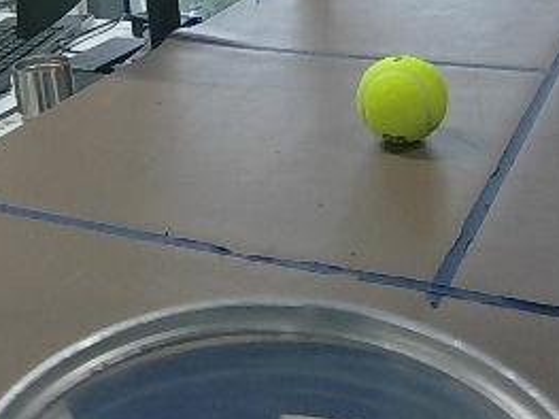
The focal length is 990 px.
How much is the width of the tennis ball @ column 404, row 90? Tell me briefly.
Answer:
Something like 2.6 inches.
